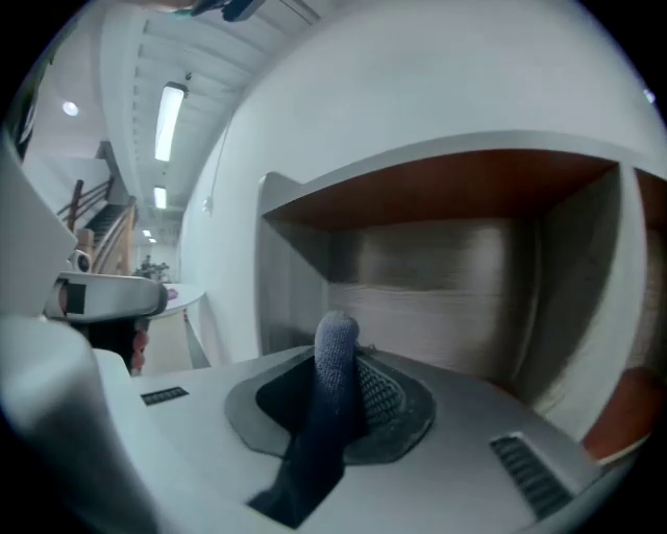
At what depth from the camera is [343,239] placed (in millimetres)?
253

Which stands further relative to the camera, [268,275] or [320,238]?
[320,238]

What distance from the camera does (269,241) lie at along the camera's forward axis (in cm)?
17.6

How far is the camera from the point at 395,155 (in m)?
0.078

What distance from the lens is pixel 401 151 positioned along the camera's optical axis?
0.076m

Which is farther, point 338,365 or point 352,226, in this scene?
point 352,226

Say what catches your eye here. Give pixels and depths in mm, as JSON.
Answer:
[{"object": "dark blue cloth", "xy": [337, 364], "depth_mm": 84}]

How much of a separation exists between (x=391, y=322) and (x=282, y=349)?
15.4cm

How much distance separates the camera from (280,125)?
0.392m

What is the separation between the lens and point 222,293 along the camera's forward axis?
0.643m

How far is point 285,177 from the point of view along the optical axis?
190mm

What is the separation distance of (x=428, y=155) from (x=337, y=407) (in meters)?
0.151

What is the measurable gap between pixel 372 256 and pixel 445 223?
10.6 cm

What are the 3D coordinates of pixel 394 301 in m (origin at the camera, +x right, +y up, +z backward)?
(0.083, -0.049, -0.206)

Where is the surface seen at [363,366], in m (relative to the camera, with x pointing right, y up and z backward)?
(0.017, -0.058, -0.081)

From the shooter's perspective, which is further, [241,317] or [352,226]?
[241,317]

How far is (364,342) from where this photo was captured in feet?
0.760

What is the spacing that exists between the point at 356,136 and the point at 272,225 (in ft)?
0.759
